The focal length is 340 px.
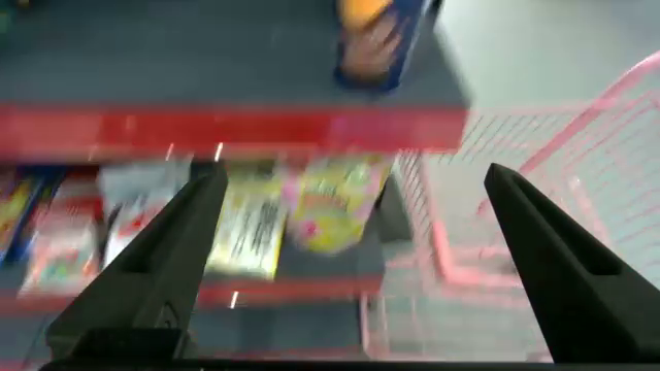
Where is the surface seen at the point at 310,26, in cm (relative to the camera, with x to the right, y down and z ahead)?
(-1.6, -17.2, 37.7)

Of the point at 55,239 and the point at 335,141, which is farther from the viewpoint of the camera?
the point at 55,239

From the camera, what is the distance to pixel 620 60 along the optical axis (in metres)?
2.121

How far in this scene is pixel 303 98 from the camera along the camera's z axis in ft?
0.971

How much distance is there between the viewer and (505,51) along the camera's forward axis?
6.951 feet

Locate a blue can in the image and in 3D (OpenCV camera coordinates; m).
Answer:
(382, 41), at (0.042, -0.106, 0.257)

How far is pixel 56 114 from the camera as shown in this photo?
281 millimetres

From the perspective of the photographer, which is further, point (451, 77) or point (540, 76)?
point (540, 76)

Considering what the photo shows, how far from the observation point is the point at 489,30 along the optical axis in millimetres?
2229

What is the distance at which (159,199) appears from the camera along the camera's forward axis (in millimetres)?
667

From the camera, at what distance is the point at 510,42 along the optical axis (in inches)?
85.47

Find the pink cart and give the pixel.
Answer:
(578, 196)

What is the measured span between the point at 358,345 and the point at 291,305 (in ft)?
0.704

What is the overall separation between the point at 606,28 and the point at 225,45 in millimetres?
2937

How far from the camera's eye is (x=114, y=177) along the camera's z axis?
680 mm

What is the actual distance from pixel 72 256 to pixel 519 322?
3.929 ft

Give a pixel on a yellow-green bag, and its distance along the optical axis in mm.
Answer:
(330, 201), 579 mm

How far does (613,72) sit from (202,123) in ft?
8.516

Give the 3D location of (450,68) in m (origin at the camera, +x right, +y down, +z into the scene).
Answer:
(0.121, -0.112, 0.334)

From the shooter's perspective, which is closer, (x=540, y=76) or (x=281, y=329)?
(x=281, y=329)
